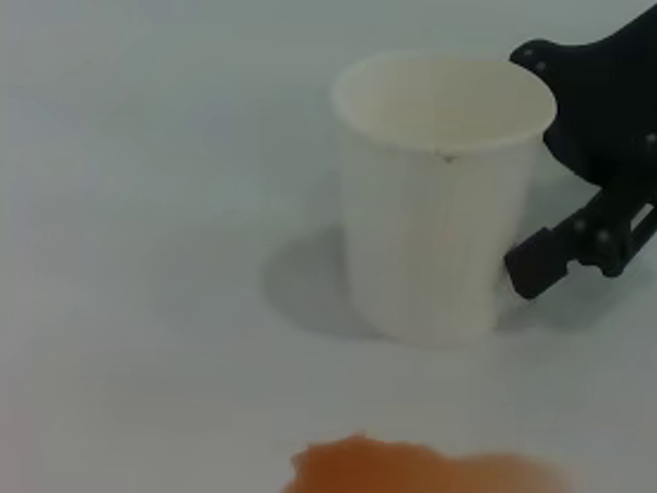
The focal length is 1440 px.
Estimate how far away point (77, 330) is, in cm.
47.3
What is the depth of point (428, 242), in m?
0.45
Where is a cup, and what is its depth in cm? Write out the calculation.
Pixel: (439, 126)
Endpoints: (443, 55), (443, 344)
Size in the image = 344 - 55 = 289 px
Real size ≈ 9.8 cm
Distance = focal length · real size / size in the image = 1440 · 9.8 / 289 = 48.8 cm
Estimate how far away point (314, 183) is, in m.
0.57
